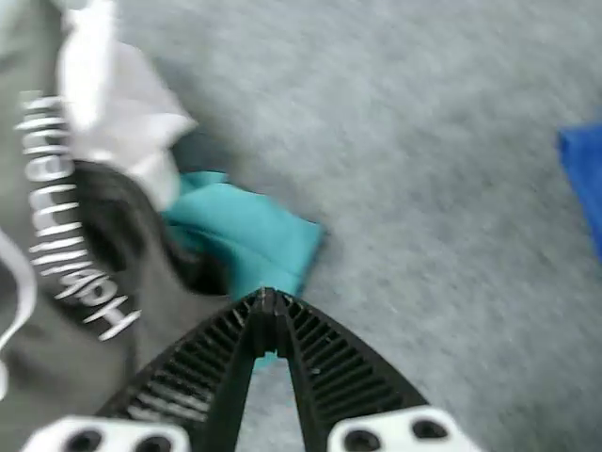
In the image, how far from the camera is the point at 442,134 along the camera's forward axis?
0.246 metres

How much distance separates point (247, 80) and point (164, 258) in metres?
0.147

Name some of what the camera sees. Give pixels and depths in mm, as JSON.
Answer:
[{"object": "teal shirt", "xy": [249, 236], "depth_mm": 216}]

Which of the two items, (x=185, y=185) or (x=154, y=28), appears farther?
(x=154, y=28)

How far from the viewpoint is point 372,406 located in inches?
3.23

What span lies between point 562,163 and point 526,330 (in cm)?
9.1

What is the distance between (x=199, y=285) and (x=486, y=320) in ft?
0.491

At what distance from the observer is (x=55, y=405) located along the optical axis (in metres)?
0.203

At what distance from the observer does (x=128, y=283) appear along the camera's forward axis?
20.6cm

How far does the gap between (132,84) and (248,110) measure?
0.071 meters

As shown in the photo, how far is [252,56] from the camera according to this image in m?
0.282

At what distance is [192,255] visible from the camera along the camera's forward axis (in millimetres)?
194

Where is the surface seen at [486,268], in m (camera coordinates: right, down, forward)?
(0.105, 0.025, 0.230)

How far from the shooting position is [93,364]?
7.97 inches

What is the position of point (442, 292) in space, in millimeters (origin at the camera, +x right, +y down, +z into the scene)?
(82, 38, 233)

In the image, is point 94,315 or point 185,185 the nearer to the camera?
point 94,315

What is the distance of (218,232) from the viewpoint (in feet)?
0.699
